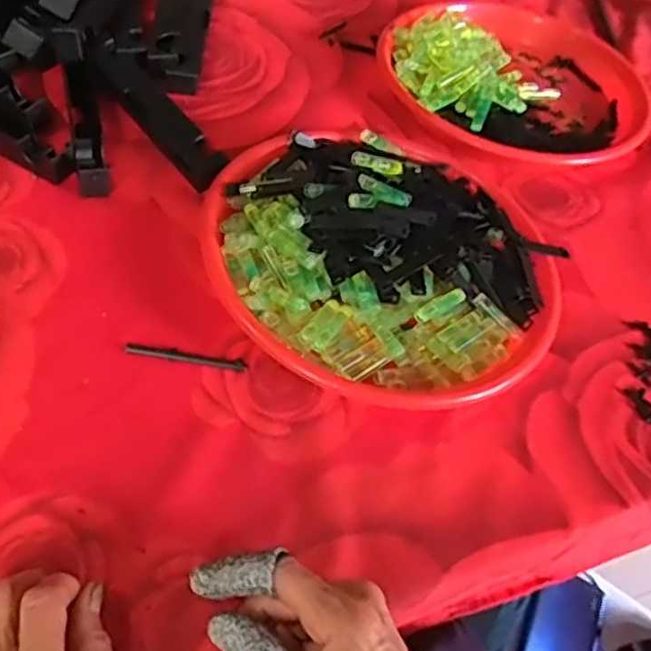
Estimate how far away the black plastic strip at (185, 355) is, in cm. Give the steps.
Opposite edges: (123, 346), (247, 367)
True size ≈ 8.2 cm
Size in pixels = √((247 − 123)² + (367 − 346)²) = 126 px
Focal length ≈ 720 px
Distance from the camera = focal length × true size ÷ size in pixels = 720 × 8.2 ÷ 126 = 46.9 cm
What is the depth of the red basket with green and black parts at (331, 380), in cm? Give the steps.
Opposite edges: (205, 272), (560, 274)
True size ≈ 25.1 cm
Size in pixels = √((560 − 205)² + (274 − 272)²) = 355 px
Distance from the camera = focal length × true size ÷ size in pixels = 720 × 25.1 ÷ 355 = 50.9 cm
